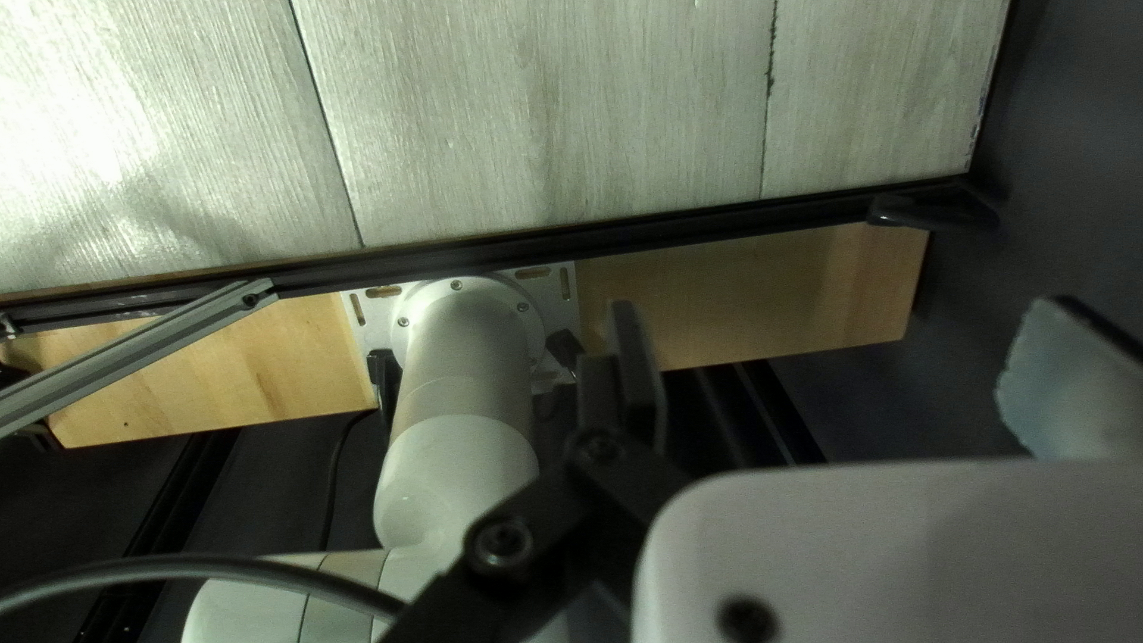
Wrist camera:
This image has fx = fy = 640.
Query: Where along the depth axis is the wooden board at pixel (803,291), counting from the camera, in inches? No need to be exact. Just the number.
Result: 21
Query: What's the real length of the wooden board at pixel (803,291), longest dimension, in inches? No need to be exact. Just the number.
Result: 11
